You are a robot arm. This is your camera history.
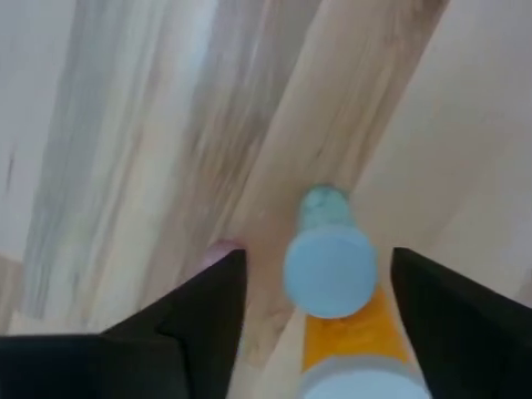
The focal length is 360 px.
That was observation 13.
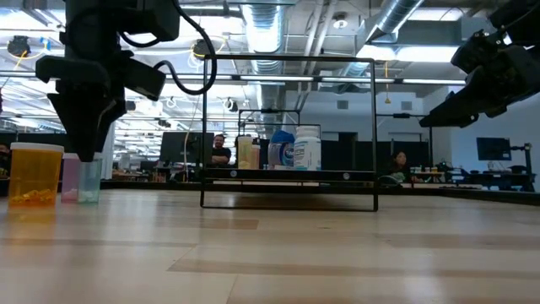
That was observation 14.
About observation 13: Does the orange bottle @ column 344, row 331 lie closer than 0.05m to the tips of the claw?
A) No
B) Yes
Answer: B) Yes
